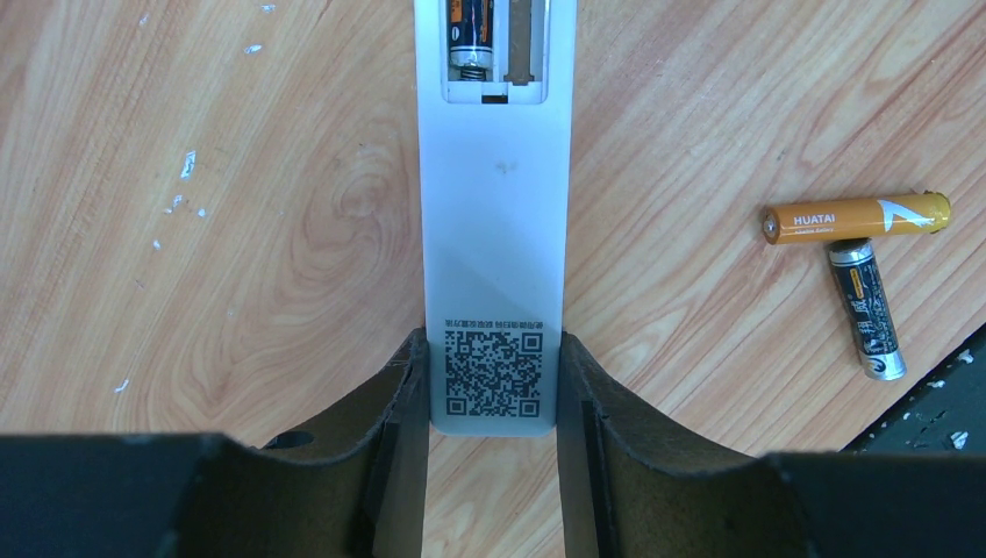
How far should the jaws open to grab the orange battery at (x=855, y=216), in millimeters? It's about 10 millimeters across.
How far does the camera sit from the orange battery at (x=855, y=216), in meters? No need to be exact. The camera is 0.13 meters from the orange battery at (x=855, y=216).
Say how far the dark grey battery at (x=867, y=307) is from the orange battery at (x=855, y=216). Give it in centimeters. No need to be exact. roughly 3 centimeters
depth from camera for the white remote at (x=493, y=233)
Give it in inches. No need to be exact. Roughly 5 inches.
